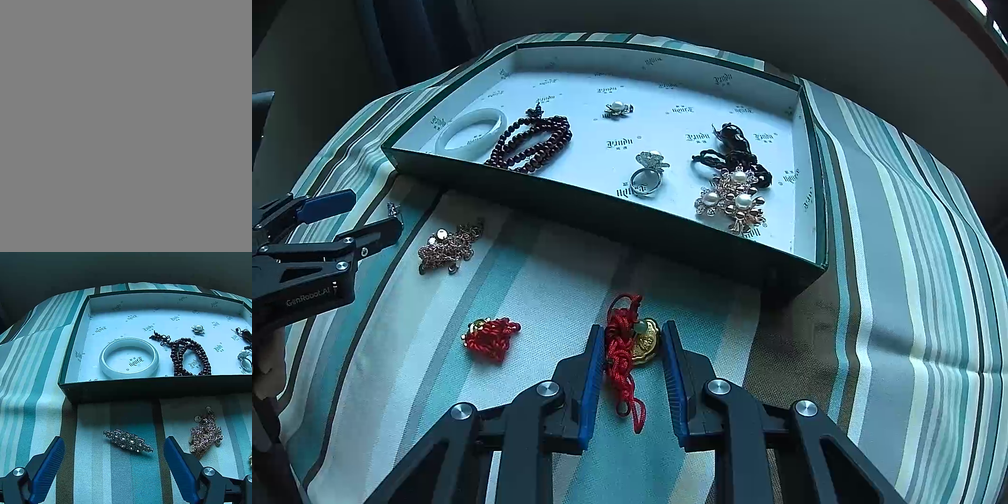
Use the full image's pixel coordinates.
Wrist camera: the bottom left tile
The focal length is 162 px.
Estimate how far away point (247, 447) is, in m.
0.115
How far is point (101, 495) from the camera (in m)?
0.116
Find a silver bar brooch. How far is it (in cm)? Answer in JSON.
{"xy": [128, 441], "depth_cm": 13.2}
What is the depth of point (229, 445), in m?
0.122
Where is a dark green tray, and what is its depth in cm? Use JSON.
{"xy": [178, 390], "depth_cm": 14.2}
